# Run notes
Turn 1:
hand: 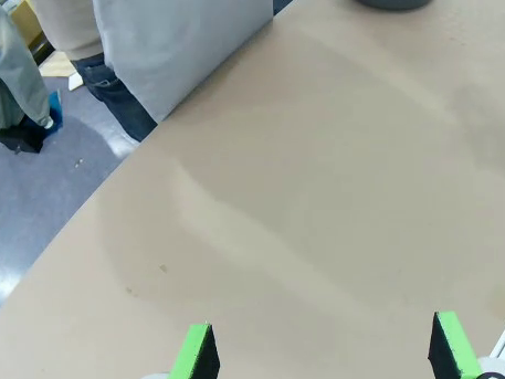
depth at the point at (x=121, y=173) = 61.6 cm
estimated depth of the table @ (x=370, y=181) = 52.5 cm
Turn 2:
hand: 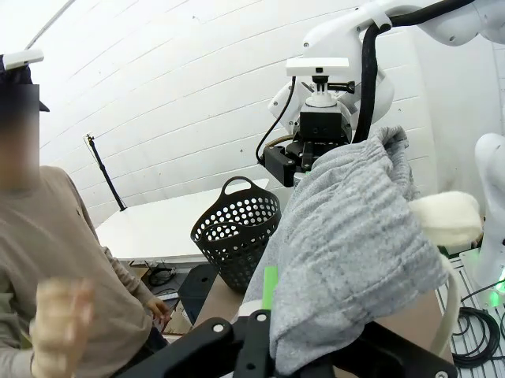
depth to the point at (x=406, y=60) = 133.2 cm
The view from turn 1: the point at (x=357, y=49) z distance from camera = 64.1 cm
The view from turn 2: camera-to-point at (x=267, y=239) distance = 65.6 cm
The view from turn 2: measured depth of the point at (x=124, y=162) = 212.8 cm
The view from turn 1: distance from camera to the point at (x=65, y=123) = 197.2 cm
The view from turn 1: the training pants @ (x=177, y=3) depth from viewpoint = 51.6 cm
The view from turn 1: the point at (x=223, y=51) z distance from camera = 65.8 cm
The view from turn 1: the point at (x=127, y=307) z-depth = 51.1 cm
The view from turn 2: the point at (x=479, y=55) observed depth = 115.1 cm
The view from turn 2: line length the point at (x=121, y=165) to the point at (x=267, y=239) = 187.8 cm
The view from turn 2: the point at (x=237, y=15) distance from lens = 148.3 cm
